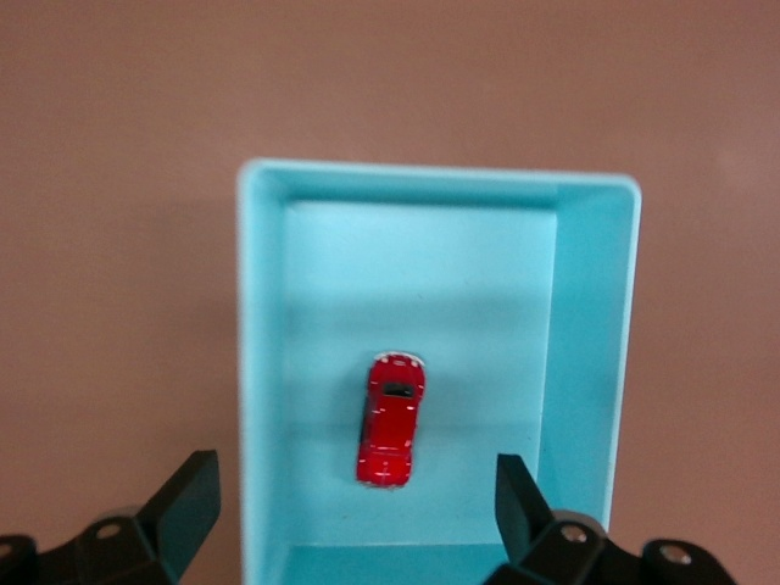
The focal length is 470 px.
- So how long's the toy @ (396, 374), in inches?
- 4.2 inches
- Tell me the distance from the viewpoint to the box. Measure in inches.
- 15.3 inches
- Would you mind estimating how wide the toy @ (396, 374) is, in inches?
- 1.6 inches
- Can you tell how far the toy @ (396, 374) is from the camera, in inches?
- 14.6 inches
